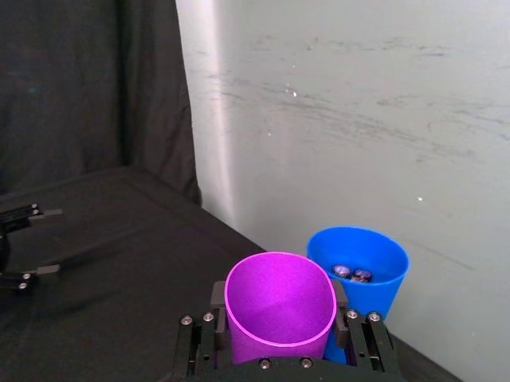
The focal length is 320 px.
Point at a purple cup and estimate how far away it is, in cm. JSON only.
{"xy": [280, 302], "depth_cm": 17.2}
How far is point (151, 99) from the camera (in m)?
0.827
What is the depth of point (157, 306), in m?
0.392
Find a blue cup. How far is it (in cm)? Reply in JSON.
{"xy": [353, 247], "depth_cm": 23.0}
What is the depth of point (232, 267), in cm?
46.1
